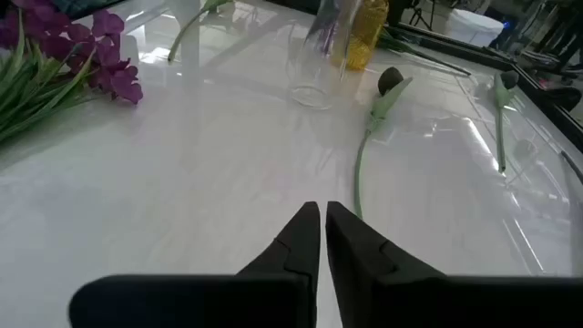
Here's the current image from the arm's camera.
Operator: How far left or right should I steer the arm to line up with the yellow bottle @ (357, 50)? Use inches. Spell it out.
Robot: Three inches to the right.
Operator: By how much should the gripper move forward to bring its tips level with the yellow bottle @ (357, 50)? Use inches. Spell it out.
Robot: Fifteen inches.
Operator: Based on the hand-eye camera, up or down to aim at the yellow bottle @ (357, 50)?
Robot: Up.
